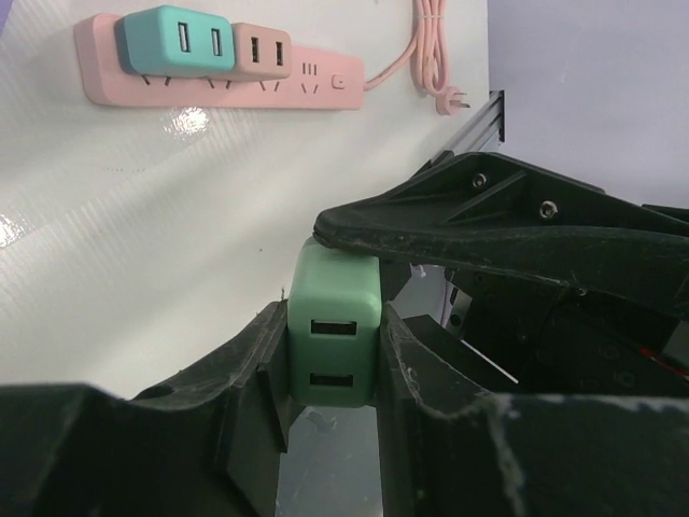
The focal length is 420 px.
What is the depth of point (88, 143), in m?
0.24
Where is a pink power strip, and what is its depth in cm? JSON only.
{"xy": [312, 81], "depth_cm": 32.7}
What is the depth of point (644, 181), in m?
0.67
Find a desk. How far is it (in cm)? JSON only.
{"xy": [140, 248], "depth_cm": 27.5}
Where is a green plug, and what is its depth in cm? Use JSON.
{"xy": [334, 339], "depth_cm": 10.3}
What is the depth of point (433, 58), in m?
0.48
